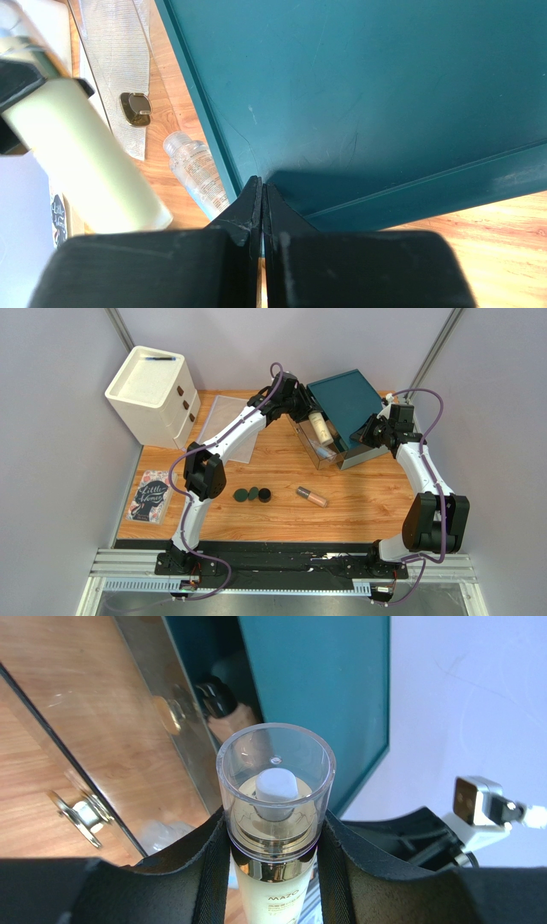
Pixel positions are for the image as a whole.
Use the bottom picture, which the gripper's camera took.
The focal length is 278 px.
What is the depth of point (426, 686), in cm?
51.3
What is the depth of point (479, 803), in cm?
24.8
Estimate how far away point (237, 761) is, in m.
0.107
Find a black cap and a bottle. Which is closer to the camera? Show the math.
Black cap: at (226, 709), depth ≈ 23.2 cm
Bottle: at (276, 776), depth ≈ 10.7 cm
Compare the depths: 10.7 < 23.2
Answer: bottle
